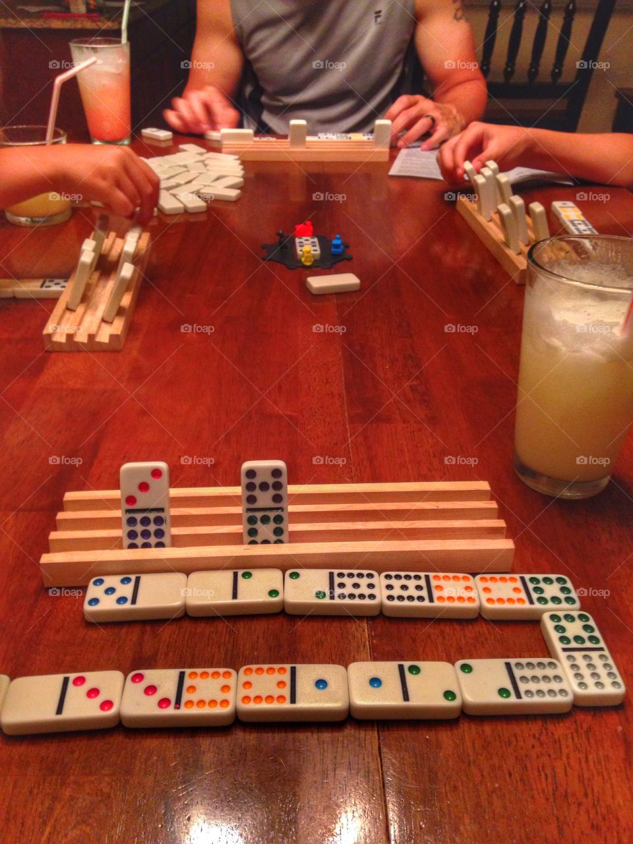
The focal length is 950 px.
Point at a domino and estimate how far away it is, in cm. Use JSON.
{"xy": [513, 686], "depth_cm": 47.8}
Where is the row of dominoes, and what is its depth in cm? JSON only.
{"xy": [327, 593], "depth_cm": 51.9}
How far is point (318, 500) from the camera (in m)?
0.56
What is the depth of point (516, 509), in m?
0.57
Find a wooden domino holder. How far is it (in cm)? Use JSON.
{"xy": [313, 532], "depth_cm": 54.5}
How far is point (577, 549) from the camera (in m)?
0.55
